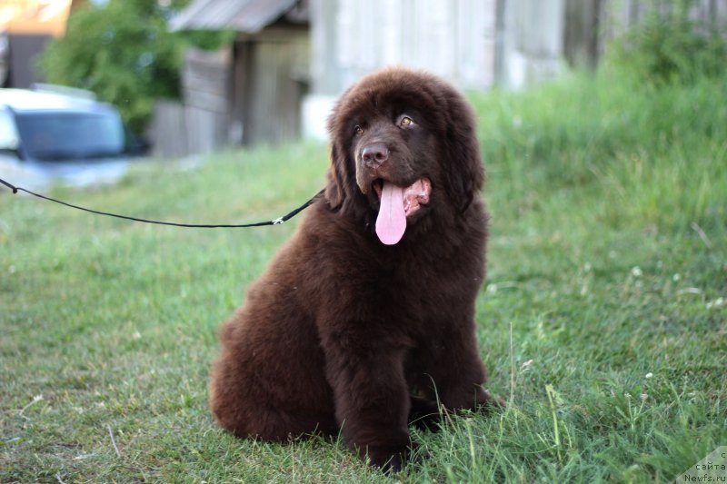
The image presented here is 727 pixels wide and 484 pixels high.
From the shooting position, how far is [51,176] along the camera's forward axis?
11.1 meters

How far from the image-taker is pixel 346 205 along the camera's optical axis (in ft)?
10.2

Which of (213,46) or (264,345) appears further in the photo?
(213,46)

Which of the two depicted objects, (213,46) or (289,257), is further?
(213,46)

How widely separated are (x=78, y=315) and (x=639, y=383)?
3689 millimetres

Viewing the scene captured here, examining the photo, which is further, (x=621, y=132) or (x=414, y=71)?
(x=621, y=132)

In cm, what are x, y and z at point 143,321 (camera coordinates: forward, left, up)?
(498, 150, -54)

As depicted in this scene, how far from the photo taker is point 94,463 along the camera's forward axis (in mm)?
3068

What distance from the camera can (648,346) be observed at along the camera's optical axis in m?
3.93

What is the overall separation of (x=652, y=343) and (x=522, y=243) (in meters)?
2.10

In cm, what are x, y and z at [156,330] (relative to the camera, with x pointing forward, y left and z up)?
(474, 134, -57)

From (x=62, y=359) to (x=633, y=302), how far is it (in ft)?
11.5

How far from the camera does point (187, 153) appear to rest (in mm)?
19984

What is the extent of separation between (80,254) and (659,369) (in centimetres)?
498

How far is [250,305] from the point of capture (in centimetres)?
332

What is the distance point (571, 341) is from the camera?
13.4 ft

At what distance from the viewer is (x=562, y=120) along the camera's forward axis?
23.9 feet

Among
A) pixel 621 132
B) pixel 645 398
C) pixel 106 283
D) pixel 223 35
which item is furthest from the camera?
pixel 223 35

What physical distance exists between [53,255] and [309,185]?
3.04 meters

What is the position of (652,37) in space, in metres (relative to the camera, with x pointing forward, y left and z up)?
(7.67, -3.04, 2.15)

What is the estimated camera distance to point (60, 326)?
4922 millimetres

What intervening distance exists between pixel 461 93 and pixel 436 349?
1.15m

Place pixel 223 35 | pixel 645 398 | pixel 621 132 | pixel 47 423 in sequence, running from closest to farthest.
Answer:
pixel 645 398 < pixel 47 423 < pixel 621 132 < pixel 223 35
